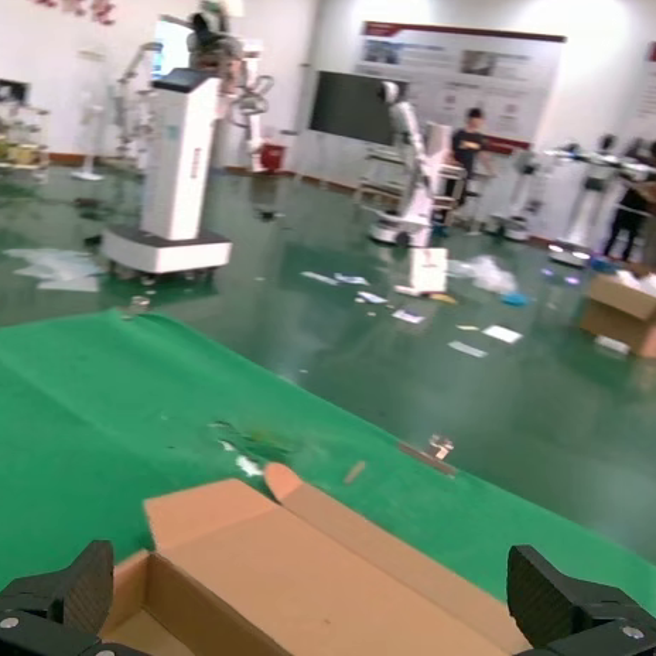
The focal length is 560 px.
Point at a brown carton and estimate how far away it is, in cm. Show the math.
Pixel: (652, 324)
Edge pixels: (634, 353), (651, 296)
Size in the image = √((651 − 634)² + (353 − 296)²) = 59 px
Real size ≈ 39.1 cm
Distance = focal length × real size / size in the image = 560 × 39.1 / 59 = 371.1 cm
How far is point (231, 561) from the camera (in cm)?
41.4
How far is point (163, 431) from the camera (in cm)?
62.7
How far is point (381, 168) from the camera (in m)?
6.68
